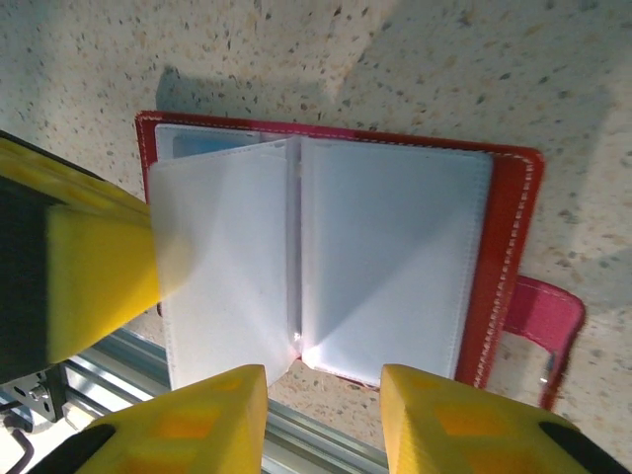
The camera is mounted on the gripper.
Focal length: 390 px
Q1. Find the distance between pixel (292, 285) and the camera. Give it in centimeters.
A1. It's 15.3 centimeters away.

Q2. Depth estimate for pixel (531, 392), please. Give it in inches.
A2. Roughly 5.4 inches from the viewpoint.

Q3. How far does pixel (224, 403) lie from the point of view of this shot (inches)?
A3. Its depth is about 2.8 inches.

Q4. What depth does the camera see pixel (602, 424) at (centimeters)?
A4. Its depth is about 13.0 centimeters.

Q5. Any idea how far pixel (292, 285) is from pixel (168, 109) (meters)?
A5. approx 0.093 meters

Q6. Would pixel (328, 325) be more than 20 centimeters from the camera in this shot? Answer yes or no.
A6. no

